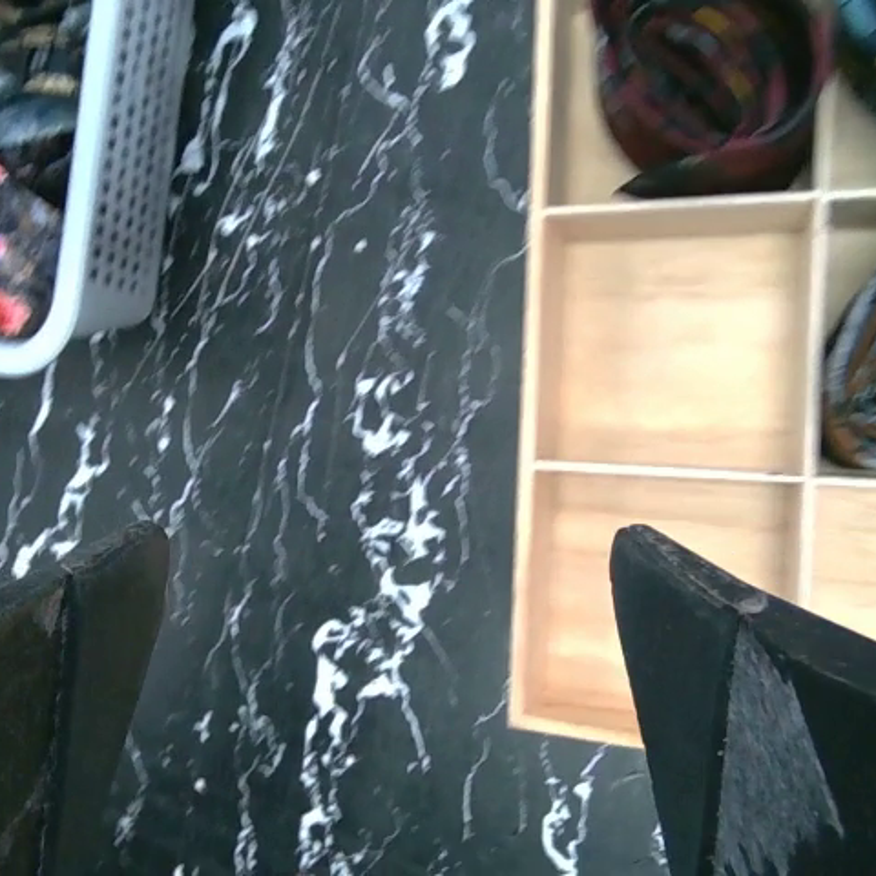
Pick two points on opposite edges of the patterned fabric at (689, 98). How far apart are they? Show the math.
True size: about 8.0 cm
Endpoints: (601, 98), (814, 98)
Size in the image = 814 - 601 = 213 px
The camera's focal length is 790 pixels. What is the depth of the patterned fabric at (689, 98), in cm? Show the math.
Depth = focal length * true size / size in the image = 790 * 8.0 / 213 = 29.7 cm
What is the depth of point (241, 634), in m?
0.44
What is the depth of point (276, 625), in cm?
43.4
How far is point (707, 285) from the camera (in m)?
0.35
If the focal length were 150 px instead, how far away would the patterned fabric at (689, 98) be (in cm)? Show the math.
Depth = focal length * true size / size in the image = 150 * 8.0 / 213 = 5.6 cm
